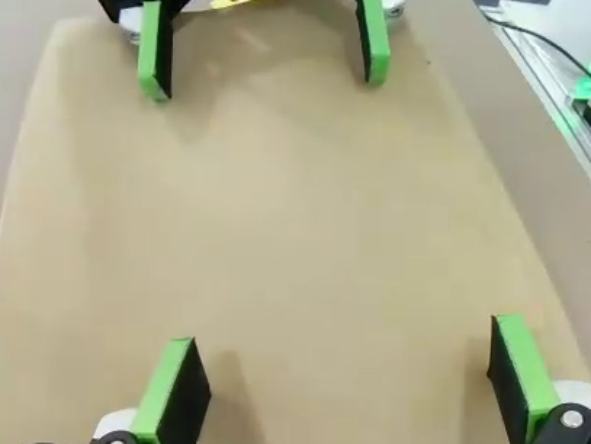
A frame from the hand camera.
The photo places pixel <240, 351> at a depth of 14.6 centimeters.
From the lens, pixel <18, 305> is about 14.2 centimeters away.
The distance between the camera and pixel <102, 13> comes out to 38.6 centimeters.
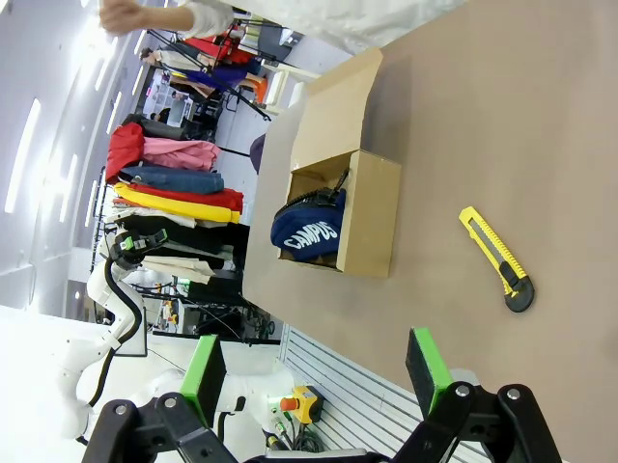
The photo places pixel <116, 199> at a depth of 187.6 centimeters.
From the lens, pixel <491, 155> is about 38.2 centimeters away.
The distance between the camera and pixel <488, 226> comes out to 36.9 centimeters.
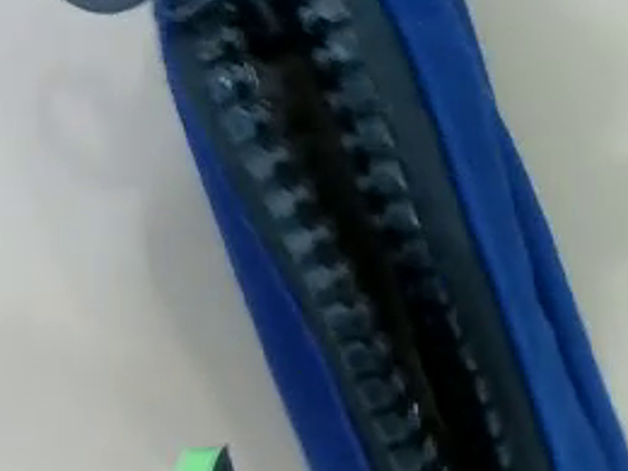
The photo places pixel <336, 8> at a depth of 15.0 centimeters.
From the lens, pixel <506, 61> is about 23.8 centimeters away.
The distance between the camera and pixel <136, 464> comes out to 28.0 centimeters.
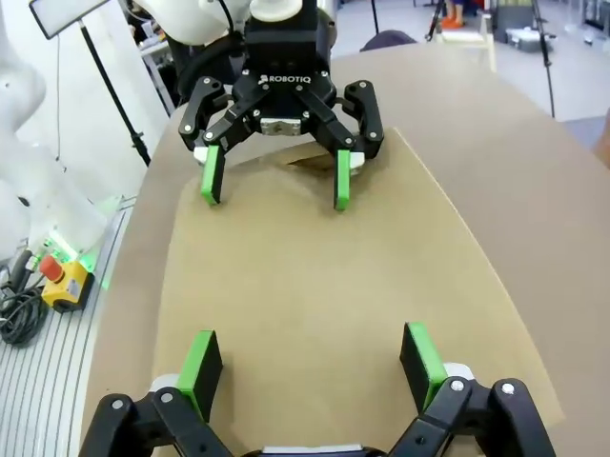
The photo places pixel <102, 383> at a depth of 25.7 centimeters.
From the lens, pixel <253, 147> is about 46.3 centimeters away.
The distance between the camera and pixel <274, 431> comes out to 11.7 centimeters.
